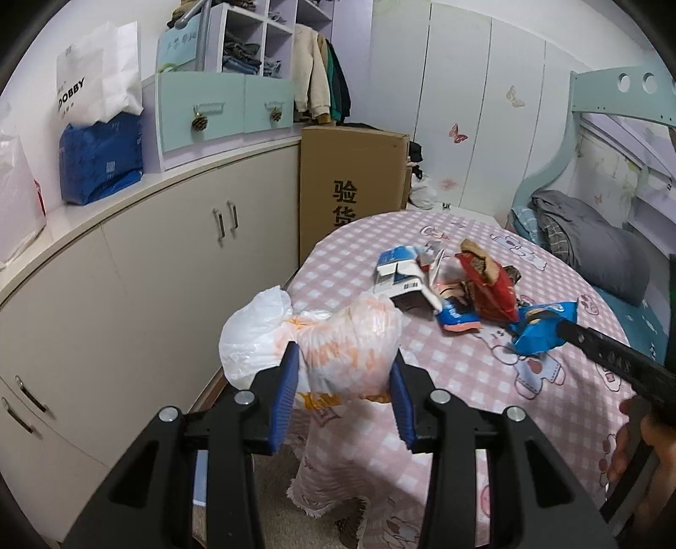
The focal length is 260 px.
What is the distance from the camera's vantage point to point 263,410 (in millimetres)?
74

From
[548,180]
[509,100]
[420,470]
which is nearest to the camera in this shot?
[420,470]

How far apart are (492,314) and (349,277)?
0.577 ft

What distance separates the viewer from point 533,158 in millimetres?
1231

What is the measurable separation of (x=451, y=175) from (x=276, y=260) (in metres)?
1.250

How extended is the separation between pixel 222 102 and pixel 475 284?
2.894 ft

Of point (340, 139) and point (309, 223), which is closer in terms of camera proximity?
point (340, 139)

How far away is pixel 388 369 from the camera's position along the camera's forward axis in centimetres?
10.2

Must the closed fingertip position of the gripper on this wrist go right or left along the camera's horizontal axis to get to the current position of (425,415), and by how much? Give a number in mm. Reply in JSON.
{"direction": "right", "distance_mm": 28}

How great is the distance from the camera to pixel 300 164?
43.48 inches

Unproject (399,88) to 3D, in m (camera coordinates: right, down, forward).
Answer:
(0.378, -1.227, 1.281)

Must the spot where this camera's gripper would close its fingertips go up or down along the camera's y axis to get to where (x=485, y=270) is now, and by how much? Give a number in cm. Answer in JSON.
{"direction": "up", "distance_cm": 4.7}

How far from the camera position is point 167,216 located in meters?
0.520

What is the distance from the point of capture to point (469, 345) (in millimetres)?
237

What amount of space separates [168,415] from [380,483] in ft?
0.510

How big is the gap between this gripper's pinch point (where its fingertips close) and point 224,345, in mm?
65

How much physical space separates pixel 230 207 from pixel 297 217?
0.525 m

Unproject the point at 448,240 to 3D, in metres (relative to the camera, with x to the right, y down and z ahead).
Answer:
(0.190, -0.072, 0.427)

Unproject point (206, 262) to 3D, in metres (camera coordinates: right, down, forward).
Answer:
(-0.400, -0.057, 0.707)

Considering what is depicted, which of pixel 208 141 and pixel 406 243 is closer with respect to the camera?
pixel 406 243

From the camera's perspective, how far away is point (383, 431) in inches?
6.50

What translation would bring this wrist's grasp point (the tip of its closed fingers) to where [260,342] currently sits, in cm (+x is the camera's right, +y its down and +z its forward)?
(-4.2, -0.3, 0.0)

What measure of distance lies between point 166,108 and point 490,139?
1.718 metres

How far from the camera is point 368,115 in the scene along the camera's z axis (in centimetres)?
144.7

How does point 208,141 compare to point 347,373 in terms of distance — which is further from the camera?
point 208,141

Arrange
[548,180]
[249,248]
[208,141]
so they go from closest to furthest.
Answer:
1. [208,141]
2. [249,248]
3. [548,180]

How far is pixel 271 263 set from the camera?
1.114 metres
